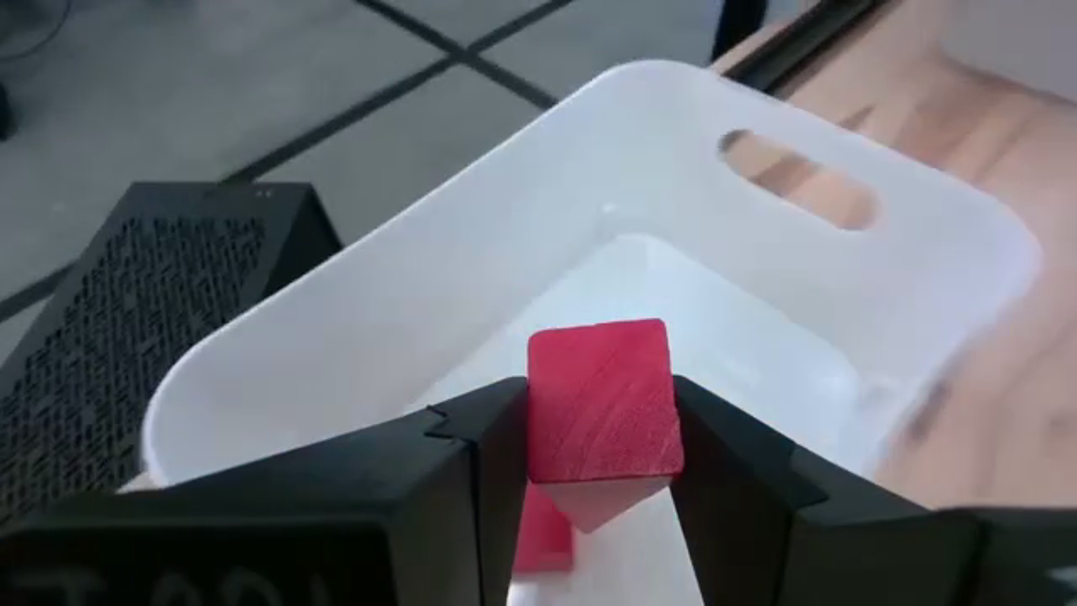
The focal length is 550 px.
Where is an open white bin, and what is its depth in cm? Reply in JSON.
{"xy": [874, 268], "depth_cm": 17.9}
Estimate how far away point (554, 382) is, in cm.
9.8
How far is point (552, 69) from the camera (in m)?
1.932
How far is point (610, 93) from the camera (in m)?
0.188
